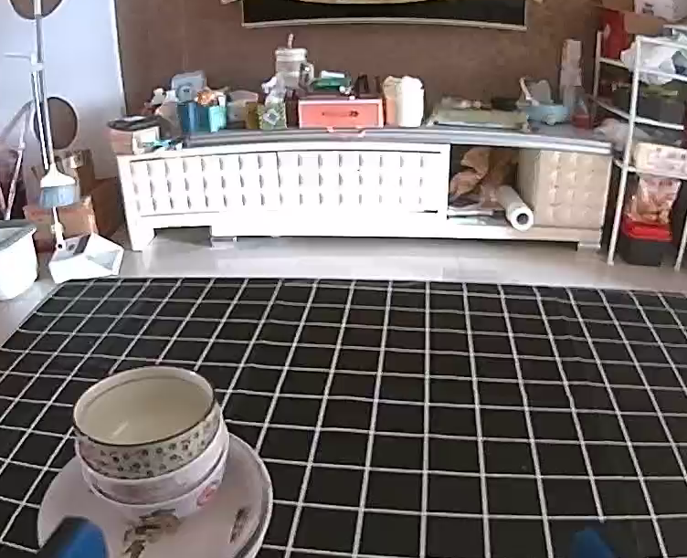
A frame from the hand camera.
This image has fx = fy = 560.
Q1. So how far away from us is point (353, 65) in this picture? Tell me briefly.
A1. Looking through the camera, point (353, 65) is about 1.97 metres away.

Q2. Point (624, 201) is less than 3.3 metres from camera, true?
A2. Yes

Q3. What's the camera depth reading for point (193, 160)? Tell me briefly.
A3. From the lens, point (193, 160) is about 1.82 metres away.

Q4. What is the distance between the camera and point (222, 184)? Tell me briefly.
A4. From the viewpoint of this photo, point (222, 184) is 1.86 metres away.

